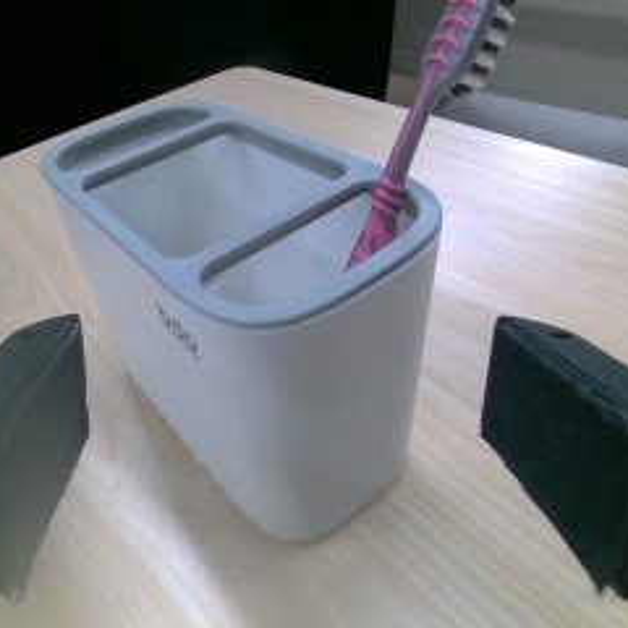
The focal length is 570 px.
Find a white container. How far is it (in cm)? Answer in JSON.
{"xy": [213, 205], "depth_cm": 25.8}
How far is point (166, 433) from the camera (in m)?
0.251
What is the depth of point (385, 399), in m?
0.171
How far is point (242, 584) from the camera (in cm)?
19.5
